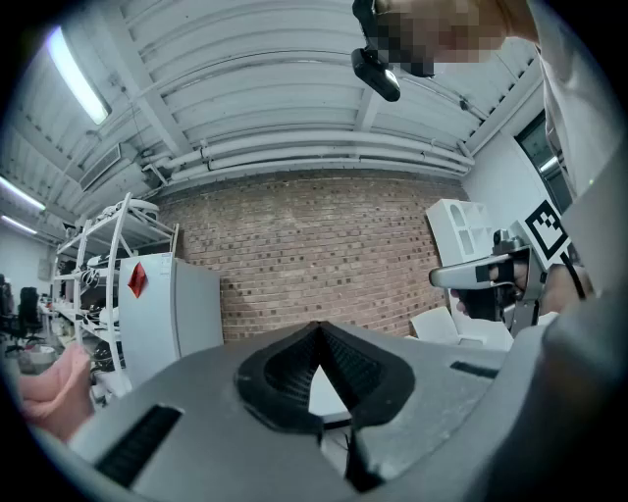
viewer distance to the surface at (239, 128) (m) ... 1.205
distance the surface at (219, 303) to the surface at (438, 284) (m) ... 1.314
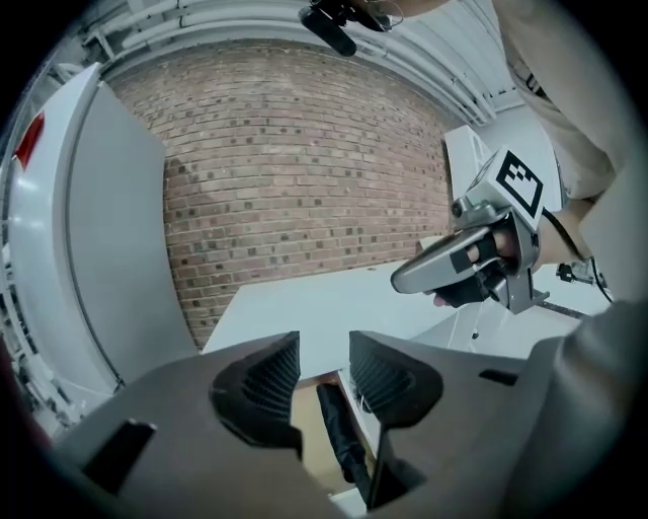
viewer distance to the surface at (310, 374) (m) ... 0.275
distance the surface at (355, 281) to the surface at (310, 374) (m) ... 0.520
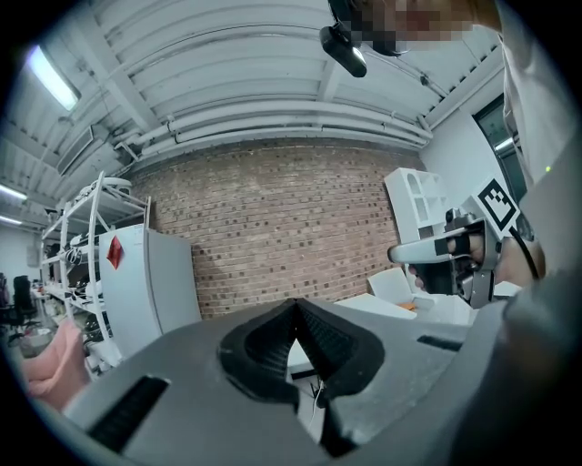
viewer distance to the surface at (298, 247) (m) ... 1.228
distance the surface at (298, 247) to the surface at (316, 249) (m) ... 0.163
